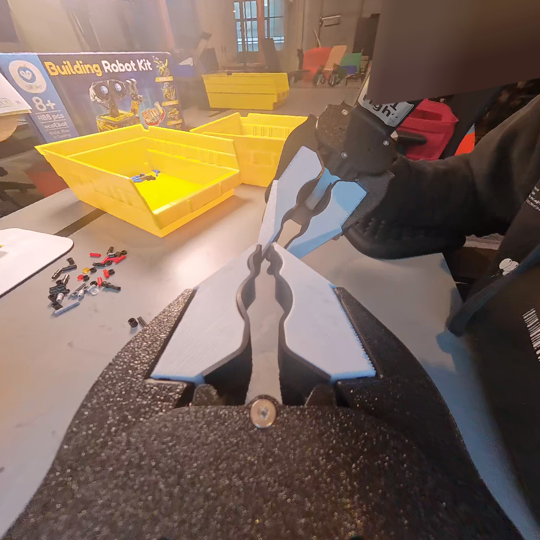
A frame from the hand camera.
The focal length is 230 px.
What's the depth to the spot at pixel 480,129 (inches)? Answer in JSON.
Answer:
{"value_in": 103.7}
What's the distance to the spot at pixel 123,369 from the camera position (inches)? Answer in JSON.
Answer:
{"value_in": 2.6}
From the camera's point of view, is the spot at pixel 418,118 or the spot at pixel 12,215 farther away? Answer in JSON.
Answer:
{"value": "spot at pixel 418,118"}
Looking at this photo, what's the depth of the spot at pixel 178,178 (inches)? Answer in JSON.
Answer:
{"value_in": 21.6}
